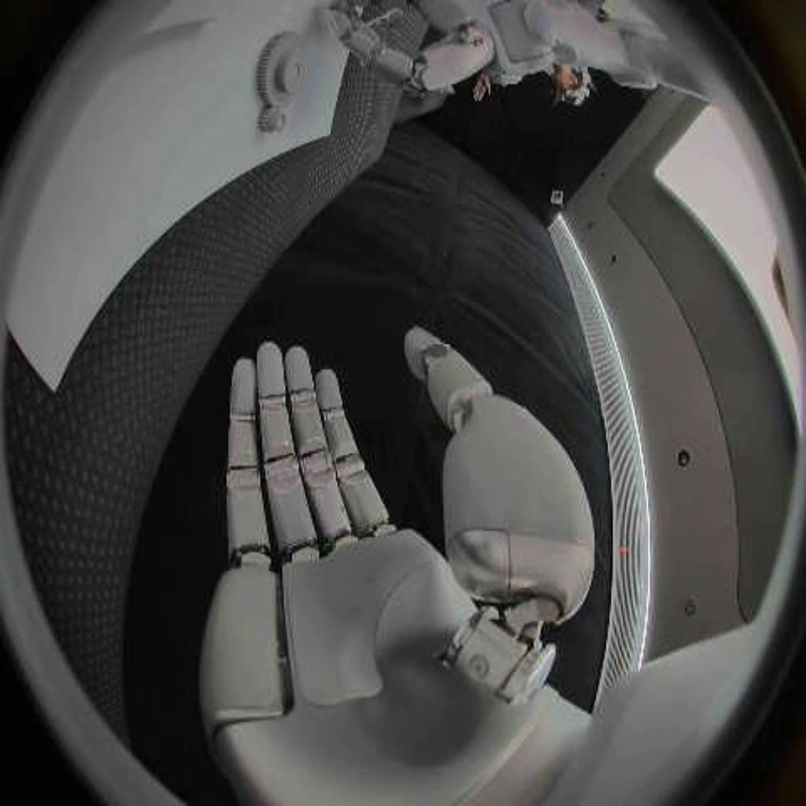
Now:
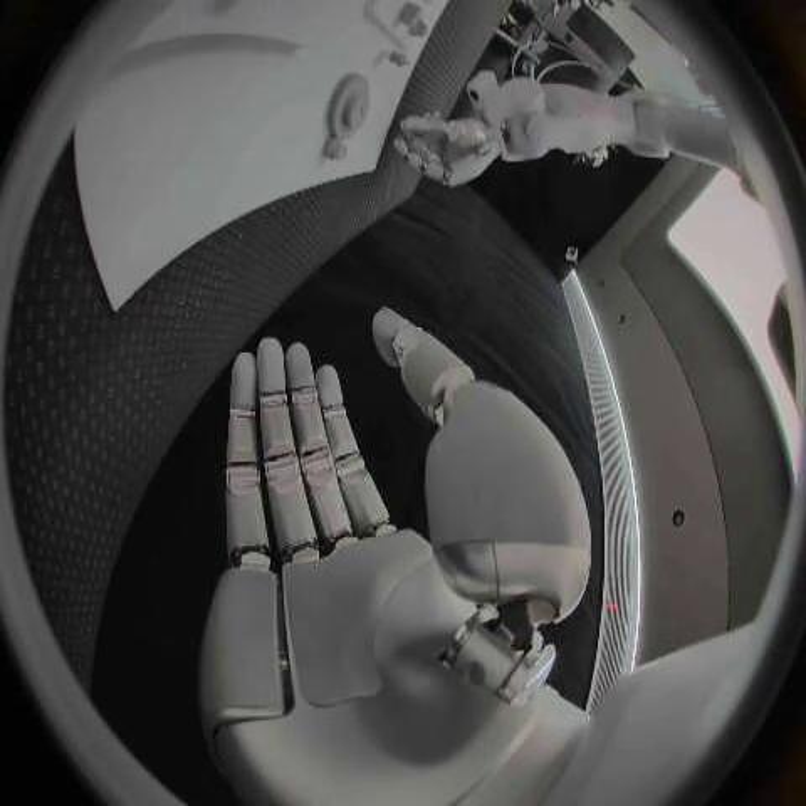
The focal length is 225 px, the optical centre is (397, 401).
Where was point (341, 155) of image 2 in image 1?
[281, 125]
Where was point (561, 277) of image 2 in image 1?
[548, 223]
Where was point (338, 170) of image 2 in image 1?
[283, 142]
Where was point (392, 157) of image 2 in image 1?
[349, 116]
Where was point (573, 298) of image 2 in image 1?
[561, 242]
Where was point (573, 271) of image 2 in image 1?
[559, 214]
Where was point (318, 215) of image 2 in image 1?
[267, 199]
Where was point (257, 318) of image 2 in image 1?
[216, 330]
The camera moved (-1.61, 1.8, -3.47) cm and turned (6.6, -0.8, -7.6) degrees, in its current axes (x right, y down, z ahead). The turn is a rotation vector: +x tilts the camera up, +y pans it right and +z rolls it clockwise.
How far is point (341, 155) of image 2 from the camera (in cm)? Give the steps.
Same point in image 1: (281, 125)
Lens distortion: too large to triangulate
Estimated depth ≈ 18.5 cm
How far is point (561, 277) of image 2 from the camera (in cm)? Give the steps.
Same point in image 1: (548, 223)
Lens distortion: too large to triangulate
Estimated depth ≈ 233.5 cm
